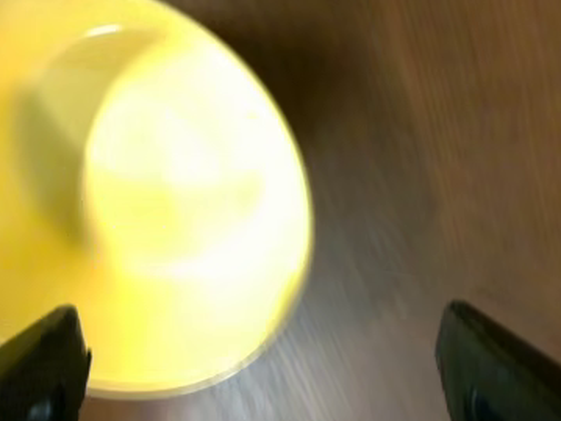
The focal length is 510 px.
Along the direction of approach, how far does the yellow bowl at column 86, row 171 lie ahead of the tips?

about 92 mm

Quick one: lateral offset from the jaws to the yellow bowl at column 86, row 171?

left 65 mm

